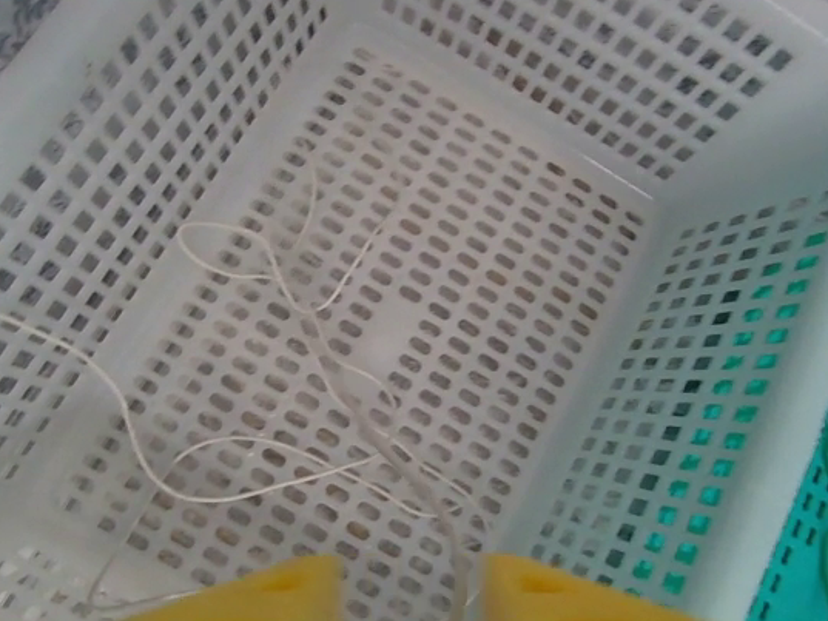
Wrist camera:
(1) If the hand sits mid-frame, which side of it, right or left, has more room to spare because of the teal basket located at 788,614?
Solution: left
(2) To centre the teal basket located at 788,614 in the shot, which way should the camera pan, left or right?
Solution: right
